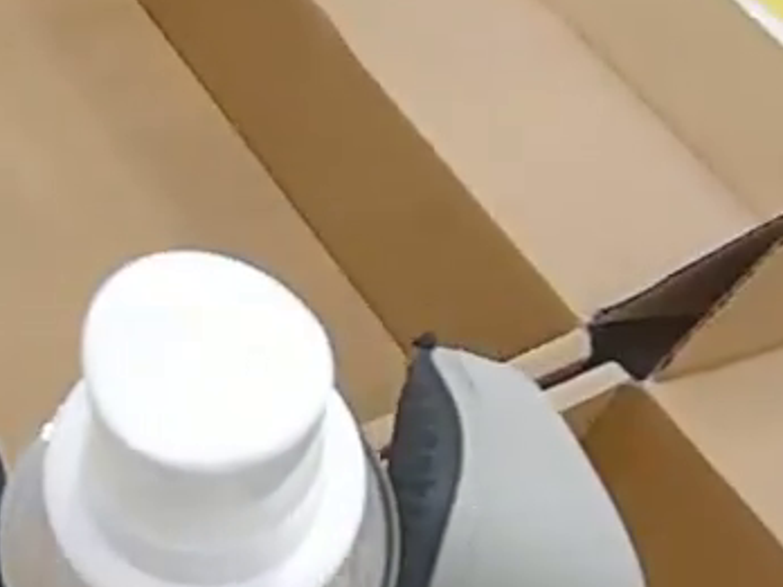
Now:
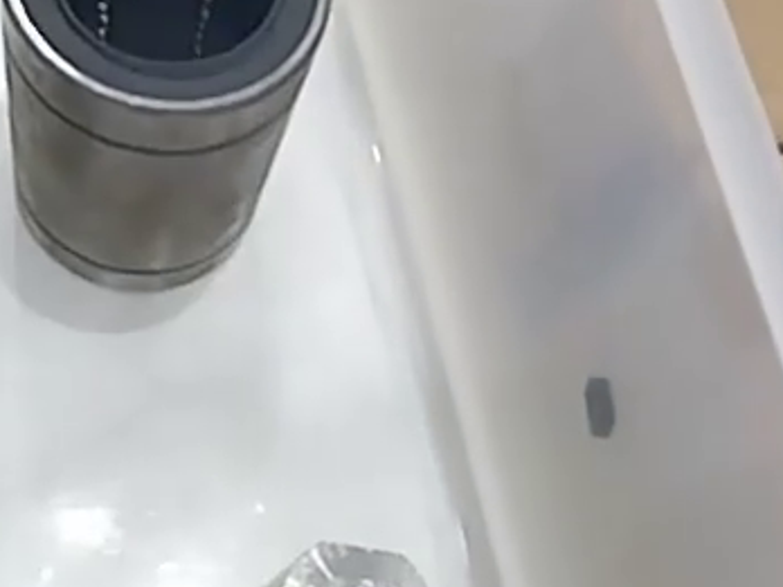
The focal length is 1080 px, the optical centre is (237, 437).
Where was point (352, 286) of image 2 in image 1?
out of view
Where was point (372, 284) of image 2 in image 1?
out of view
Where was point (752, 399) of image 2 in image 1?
out of view
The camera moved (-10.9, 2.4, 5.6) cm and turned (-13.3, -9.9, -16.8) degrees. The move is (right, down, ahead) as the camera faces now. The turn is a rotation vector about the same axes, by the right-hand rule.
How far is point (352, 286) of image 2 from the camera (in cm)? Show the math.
Same point in image 1: out of view, so can't triangulate
Estimated depth ≈ 23.2 cm
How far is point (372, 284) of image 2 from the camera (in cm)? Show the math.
Same point in image 1: out of view, so can't triangulate
Estimated depth ≈ 23.3 cm
